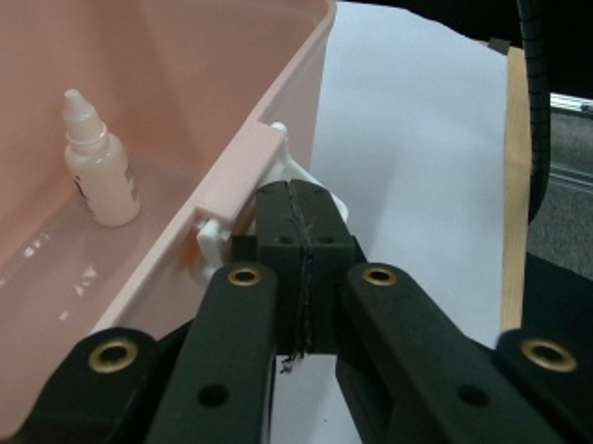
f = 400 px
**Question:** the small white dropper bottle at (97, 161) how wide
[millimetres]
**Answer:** About 30 millimetres, judging by the image.

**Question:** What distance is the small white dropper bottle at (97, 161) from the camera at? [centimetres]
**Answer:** Somewhere near 21.1 centimetres.

